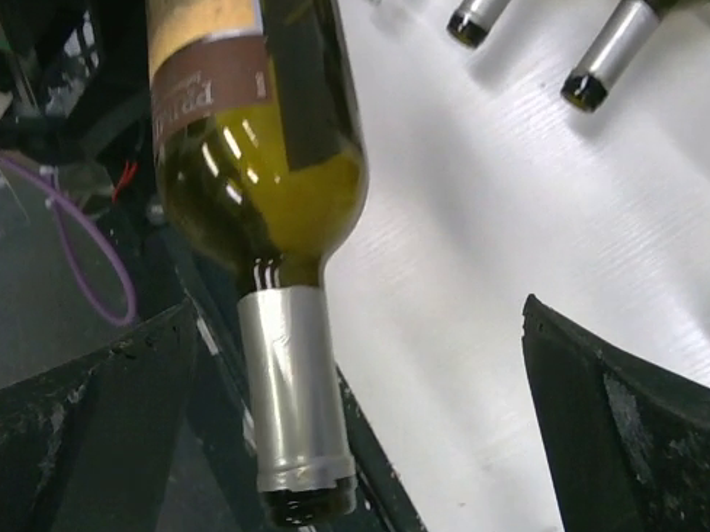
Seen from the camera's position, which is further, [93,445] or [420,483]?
[420,483]

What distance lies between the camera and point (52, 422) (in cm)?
8.5

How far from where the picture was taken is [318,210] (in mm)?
179

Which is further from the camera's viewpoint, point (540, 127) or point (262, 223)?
point (540, 127)

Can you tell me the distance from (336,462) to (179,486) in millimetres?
442

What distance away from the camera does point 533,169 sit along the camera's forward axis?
0.423m

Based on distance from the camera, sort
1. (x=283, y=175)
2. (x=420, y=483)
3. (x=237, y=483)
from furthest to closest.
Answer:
(x=237, y=483) > (x=420, y=483) > (x=283, y=175)

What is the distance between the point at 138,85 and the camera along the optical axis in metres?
0.247

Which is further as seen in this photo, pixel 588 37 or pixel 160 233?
pixel 160 233

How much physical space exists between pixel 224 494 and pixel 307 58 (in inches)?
17.79

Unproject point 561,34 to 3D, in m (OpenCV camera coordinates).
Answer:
(0.156, -0.175, 0.414)

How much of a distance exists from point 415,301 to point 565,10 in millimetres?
251

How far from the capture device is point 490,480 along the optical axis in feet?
1.440

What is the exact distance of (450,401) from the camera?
0.450 m

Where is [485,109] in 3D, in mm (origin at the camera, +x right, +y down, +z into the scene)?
(102, -122, 437)

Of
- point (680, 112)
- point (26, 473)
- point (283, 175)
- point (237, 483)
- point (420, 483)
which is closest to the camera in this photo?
point (26, 473)

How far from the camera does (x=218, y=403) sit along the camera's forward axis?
531 millimetres

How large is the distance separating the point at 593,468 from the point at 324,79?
0.142m

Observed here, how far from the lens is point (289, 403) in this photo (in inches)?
6.50

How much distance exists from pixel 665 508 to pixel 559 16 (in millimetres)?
423

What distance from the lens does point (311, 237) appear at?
18.0 centimetres

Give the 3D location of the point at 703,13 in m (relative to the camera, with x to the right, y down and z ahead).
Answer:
(0.245, -0.177, 0.377)

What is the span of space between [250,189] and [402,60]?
33.2 cm
